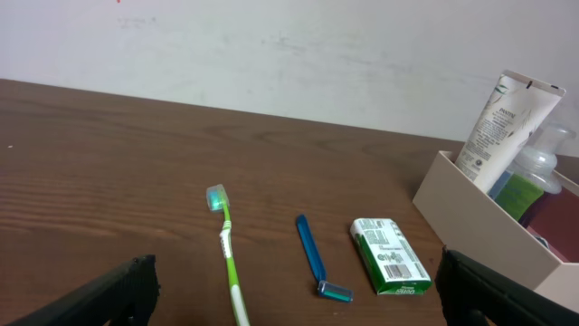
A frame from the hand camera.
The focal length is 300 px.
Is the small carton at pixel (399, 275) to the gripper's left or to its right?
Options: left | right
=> right
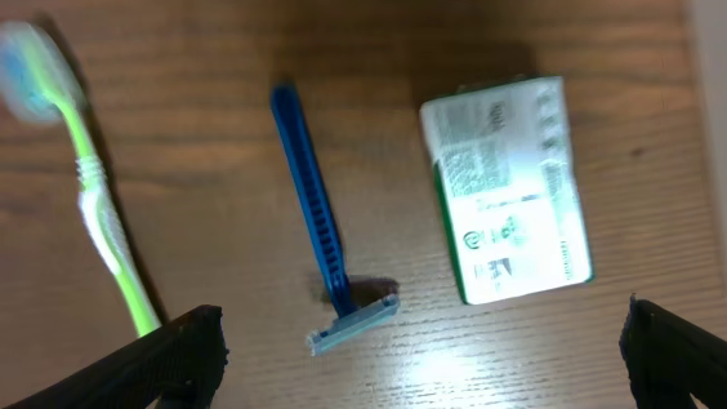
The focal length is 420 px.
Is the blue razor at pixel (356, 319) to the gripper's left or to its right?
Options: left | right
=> left
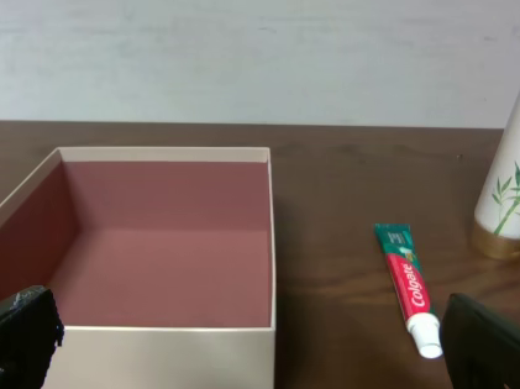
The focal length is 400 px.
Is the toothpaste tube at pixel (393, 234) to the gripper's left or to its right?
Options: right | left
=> right
